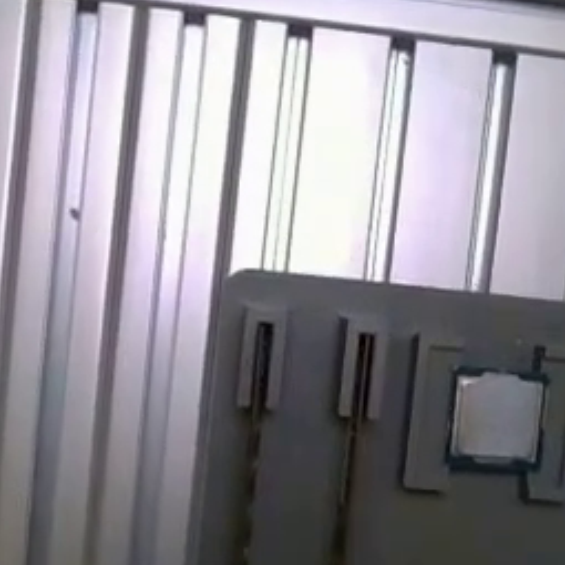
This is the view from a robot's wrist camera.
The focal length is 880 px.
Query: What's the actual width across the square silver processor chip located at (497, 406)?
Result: 0.033 m
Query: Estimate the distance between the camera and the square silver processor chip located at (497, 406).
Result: 0.321 m
